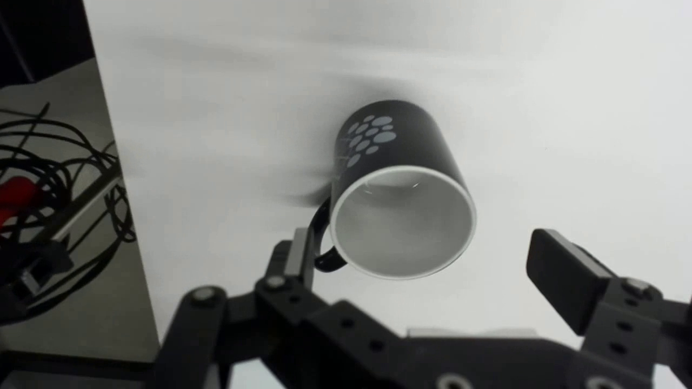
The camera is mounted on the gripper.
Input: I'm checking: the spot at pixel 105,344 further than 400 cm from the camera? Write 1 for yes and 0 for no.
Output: 0
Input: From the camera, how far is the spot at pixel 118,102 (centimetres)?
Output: 28.8 cm
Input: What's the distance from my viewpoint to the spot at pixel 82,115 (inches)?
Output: 46.0 in
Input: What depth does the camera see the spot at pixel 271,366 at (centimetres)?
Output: 11.4 cm
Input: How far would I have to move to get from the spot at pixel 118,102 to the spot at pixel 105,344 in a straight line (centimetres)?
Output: 187.8 cm
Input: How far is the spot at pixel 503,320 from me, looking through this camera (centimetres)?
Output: 42.4 cm
